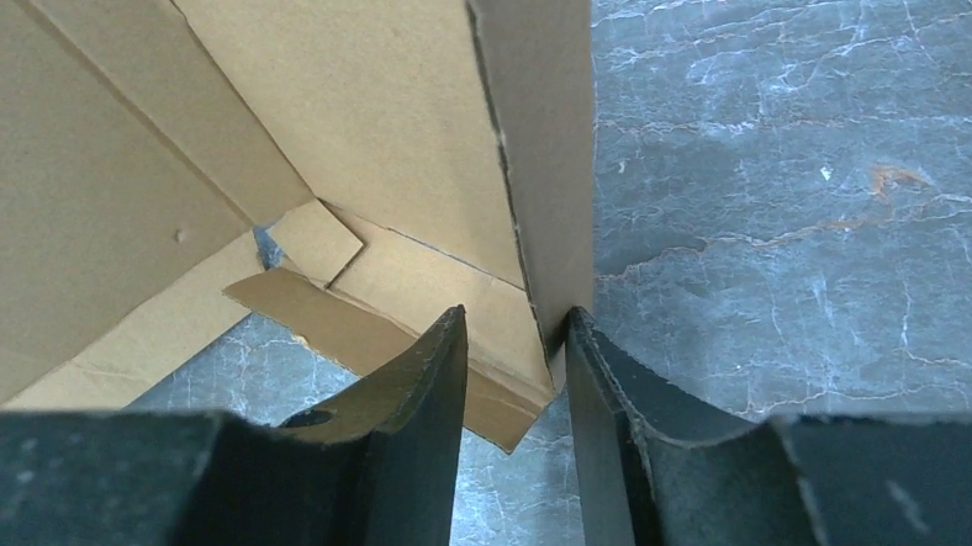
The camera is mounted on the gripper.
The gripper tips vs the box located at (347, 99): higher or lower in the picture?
lower
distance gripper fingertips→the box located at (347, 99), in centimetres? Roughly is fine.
approx. 7 cm
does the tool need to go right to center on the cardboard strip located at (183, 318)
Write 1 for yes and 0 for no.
0
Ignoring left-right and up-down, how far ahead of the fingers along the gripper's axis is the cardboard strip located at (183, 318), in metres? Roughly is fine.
approx. 0.03 m
